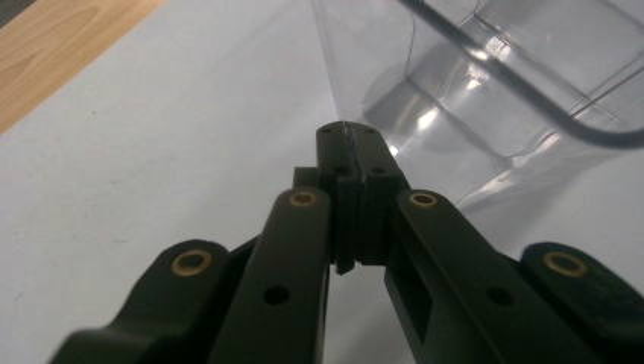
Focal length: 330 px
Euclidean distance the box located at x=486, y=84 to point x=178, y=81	149 mm
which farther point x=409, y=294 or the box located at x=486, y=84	the box located at x=486, y=84
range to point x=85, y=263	149 mm
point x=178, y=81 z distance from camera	167 mm
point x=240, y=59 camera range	164 mm
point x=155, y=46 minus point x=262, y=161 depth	25 mm
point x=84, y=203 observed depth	157 mm
